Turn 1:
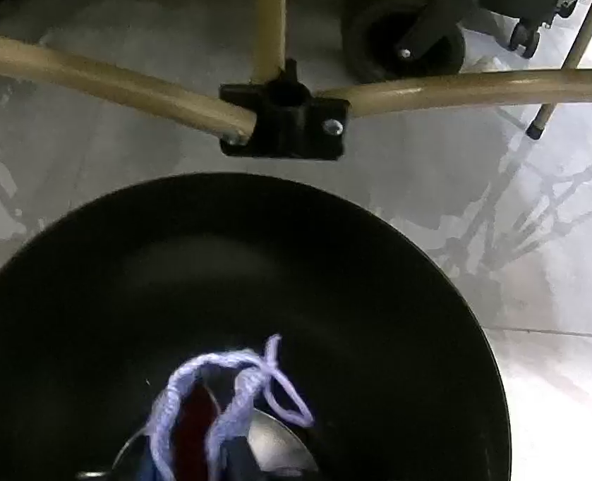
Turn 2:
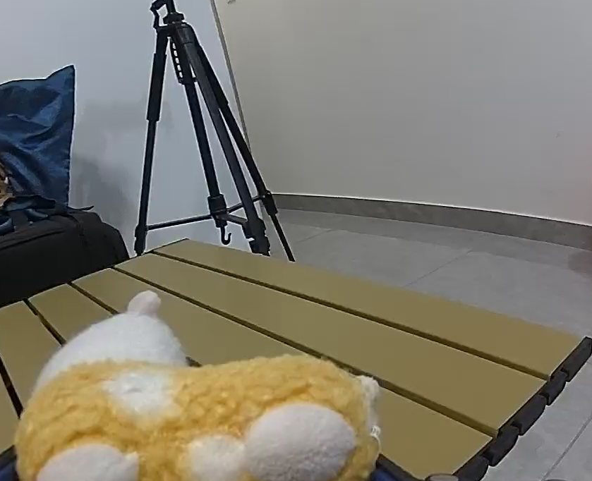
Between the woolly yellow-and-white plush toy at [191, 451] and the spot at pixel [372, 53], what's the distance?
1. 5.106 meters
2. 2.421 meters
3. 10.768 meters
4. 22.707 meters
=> 2
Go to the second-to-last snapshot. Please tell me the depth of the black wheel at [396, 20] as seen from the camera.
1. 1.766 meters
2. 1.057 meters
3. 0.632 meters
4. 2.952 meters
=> 3
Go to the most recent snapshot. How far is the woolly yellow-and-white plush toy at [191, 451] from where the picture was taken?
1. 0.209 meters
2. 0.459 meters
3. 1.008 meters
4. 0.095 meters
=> 4
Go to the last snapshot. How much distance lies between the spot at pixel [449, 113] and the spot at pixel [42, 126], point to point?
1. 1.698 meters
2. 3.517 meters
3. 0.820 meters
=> 1
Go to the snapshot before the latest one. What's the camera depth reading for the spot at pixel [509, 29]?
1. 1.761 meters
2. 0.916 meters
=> 2
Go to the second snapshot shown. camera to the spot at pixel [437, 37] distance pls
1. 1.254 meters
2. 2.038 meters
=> 2
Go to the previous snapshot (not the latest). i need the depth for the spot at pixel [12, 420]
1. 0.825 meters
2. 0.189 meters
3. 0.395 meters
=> 2
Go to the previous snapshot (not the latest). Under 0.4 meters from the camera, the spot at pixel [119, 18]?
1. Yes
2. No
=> 2
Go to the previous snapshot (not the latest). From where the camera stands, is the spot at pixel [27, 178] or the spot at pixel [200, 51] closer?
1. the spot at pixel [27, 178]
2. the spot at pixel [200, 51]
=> 1
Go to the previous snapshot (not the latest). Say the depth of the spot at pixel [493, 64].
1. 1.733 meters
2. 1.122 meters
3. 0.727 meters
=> 3
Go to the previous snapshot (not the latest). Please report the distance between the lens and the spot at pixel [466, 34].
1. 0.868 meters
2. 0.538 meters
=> 1
